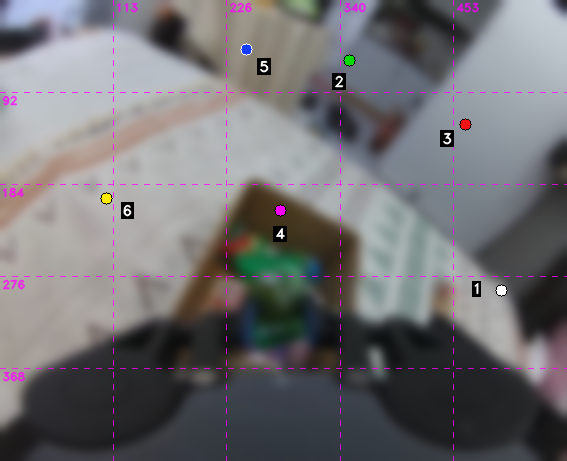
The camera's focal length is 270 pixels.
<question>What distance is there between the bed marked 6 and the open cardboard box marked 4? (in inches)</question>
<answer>9.8in</answer>
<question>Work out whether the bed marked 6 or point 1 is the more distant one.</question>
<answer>Point 1</answer>
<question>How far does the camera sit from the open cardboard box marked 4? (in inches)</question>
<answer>12.4in</answer>
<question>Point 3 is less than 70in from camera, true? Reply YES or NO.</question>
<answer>YES</answer>
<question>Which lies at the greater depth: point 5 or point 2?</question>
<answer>Point 2</answer>
